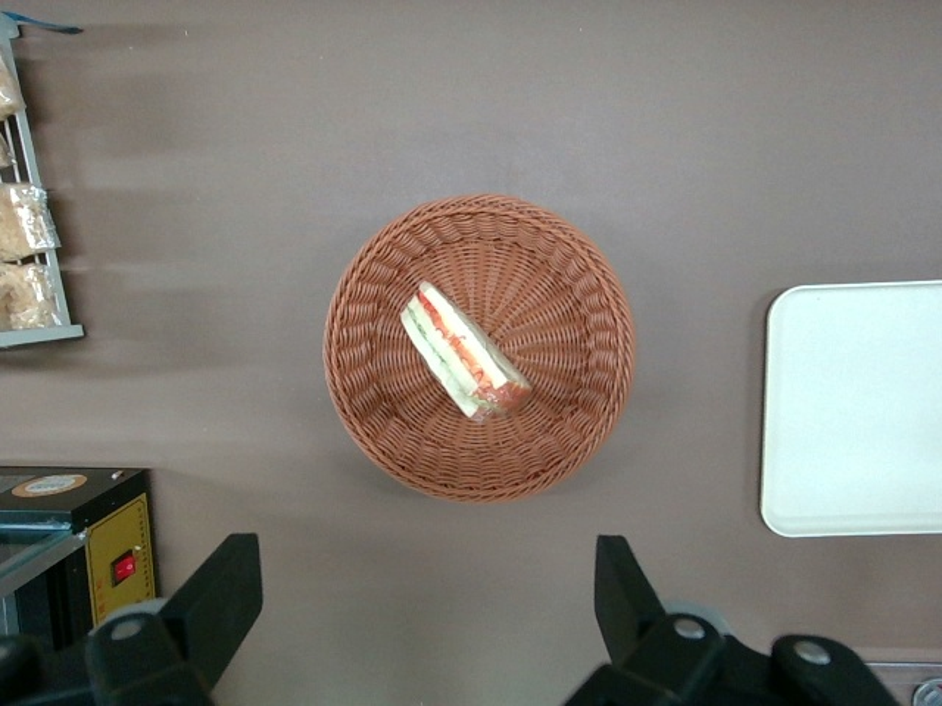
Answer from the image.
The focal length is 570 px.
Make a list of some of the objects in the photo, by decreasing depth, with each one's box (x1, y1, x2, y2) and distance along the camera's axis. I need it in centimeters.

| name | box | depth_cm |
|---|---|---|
| white tray | [761, 281, 942, 537] | 58.7 |
| brown wicker basket | [324, 194, 634, 502] | 56.6 |
| plastic packaged bread | [0, 263, 62, 331] | 56.2 |
| gray metal rack | [0, 15, 84, 349] | 56.2 |
| plastic packaged bread | [0, 184, 59, 262] | 55.0 |
| black and yellow machine | [0, 466, 159, 650] | 52.0 |
| plastic packaged bread | [400, 282, 531, 421] | 47.1 |

